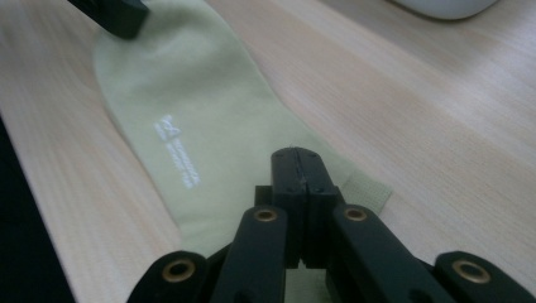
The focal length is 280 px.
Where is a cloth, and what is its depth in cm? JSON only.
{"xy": [204, 120], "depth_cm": 14.6}
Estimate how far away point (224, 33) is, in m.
0.161
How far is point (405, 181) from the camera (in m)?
0.130
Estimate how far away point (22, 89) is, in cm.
18.1
